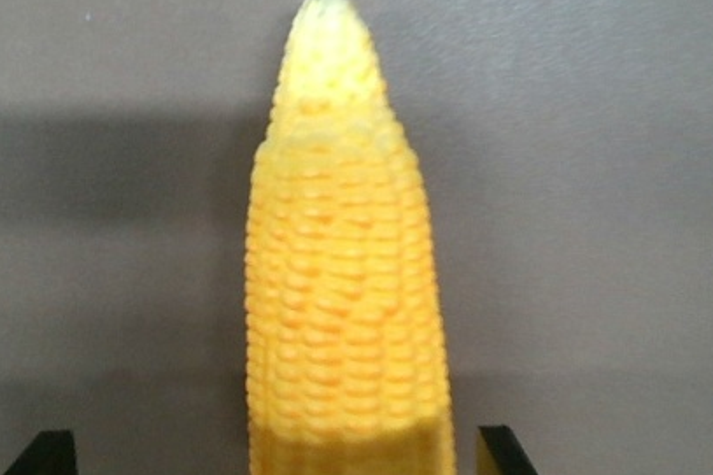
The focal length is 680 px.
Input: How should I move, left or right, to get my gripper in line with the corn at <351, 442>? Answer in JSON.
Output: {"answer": "right"}
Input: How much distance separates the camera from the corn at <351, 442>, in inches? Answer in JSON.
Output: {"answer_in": 5.3}
